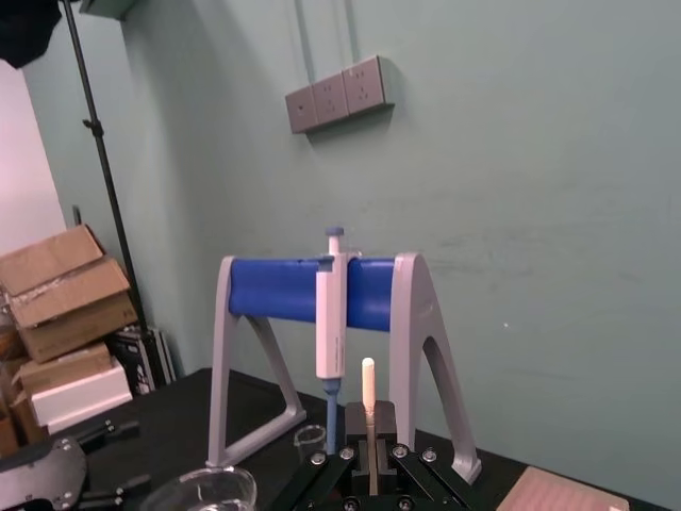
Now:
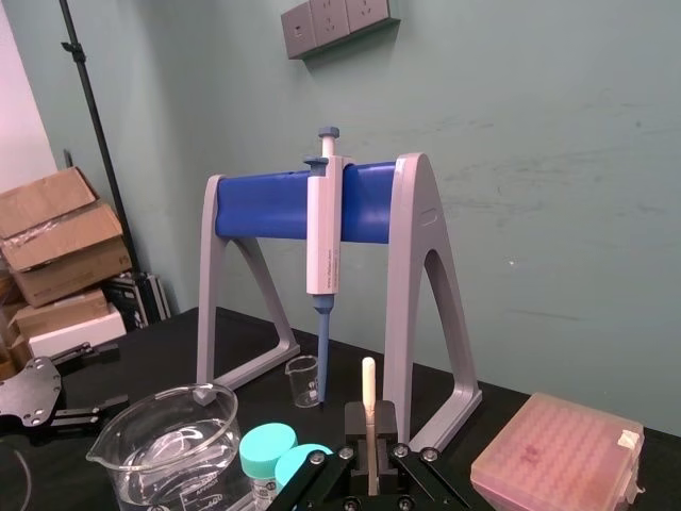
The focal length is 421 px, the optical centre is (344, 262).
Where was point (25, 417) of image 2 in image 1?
[55, 501]
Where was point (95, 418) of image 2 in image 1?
[119, 500]
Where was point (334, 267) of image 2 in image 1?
[341, 352]
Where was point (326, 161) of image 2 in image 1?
[332, 258]
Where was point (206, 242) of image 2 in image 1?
[220, 318]
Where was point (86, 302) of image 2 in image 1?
[90, 357]
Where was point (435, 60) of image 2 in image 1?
[427, 139]
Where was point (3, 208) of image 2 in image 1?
[14, 266]
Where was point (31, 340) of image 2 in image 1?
[33, 397]
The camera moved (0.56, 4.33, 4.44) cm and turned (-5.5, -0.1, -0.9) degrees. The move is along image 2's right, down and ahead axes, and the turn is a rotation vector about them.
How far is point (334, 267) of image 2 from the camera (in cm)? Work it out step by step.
In image 1: (341, 352)
Lens distortion: small
With the camera's turn undone = (341, 352) rotated by (5.5, 0.1, 0.9) degrees = (341, 310)
Disparity in y = 310 − 267 = 43 px
Pixels from centre = 310 − 262 = 48 px
Depth = (focal length × move down − pixels from centre × move ahead) / disparity = (421 × 4.33 − 48 × 4.44) / 43 = (1822.93 − 213.12) / 43 = 1609.81 / 43 = 37.4 cm
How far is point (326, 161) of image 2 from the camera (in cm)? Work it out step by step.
In image 1: (332, 258)
Lens distortion: small
With the camera's turn undone = (332, 258) rotated by (5.5, 0.1, 0.9) degrees = (333, 217)
Disparity in y = 217 − 161 = 56 px
Pixels from centre = 217 − 262 = -45 px
Depth = (focal length × move down − pixels from centre × move ahead) / disparity = (421 × 4.33 − (-45) × 4.44) / 56 = (1822.93 − (-199.8)) / 56 = 2022.73 / 56 = 36.1 cm
